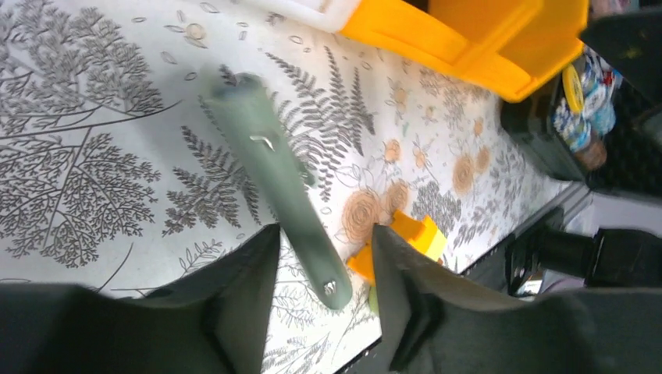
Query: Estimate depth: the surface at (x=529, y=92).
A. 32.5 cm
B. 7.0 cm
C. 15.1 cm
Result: A
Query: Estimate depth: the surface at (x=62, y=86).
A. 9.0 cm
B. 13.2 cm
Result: B
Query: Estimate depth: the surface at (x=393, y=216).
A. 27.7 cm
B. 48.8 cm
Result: A
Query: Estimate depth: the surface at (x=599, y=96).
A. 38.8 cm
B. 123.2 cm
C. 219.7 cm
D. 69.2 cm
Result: A
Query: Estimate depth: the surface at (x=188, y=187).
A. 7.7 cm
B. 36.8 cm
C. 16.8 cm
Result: C
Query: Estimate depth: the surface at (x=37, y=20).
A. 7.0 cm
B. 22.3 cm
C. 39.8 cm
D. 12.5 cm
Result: D
